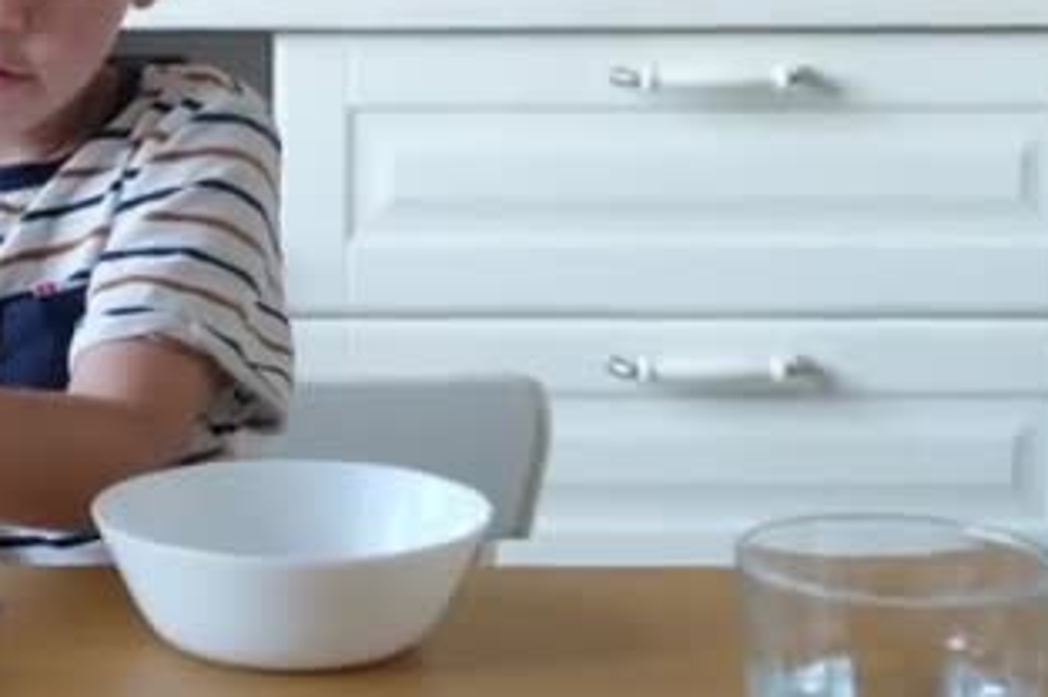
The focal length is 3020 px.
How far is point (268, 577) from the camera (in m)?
1.064
